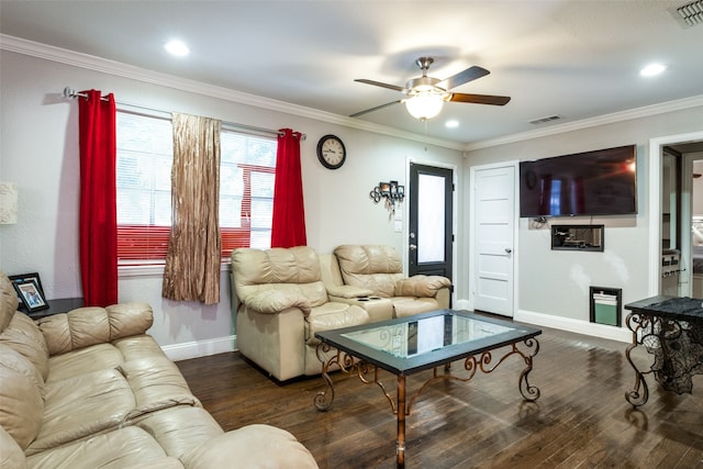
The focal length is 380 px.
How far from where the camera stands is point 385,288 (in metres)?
4.32

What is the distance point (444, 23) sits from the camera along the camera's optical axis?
2.45 metres

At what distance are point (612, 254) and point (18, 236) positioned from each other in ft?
18.9

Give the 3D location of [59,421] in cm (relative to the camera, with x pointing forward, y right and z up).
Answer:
(147, -113, -72)

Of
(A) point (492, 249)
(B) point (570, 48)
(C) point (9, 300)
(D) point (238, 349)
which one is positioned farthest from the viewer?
(A) point (492, 249)

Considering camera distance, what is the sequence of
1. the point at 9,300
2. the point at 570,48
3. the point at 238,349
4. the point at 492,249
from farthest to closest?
1. the point at 492,249
2. the point at 238,349
3. the point at 570,48
4. the point at 9,300

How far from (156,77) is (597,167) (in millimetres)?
4774

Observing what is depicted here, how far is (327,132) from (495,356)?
3.03m

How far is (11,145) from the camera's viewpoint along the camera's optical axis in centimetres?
279

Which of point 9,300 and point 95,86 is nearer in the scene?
point 9,300

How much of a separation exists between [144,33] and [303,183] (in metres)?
2.04

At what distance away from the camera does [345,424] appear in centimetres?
237

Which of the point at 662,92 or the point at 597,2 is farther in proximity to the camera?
the point at 662,92

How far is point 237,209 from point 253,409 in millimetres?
1981

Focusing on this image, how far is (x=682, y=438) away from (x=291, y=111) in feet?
13.5

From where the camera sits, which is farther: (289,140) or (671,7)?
(289,140)

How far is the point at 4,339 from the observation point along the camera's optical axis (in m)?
1.74

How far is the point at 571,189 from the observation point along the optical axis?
4.67m

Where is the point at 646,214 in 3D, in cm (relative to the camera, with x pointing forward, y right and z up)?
(417, 324, 22)

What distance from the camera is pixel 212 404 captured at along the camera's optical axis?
262 centimetres

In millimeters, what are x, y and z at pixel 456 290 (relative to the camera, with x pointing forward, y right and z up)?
(5840, 1612, -861)

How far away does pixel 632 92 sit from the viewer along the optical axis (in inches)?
145

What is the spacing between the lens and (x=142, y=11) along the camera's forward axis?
237 centimetres
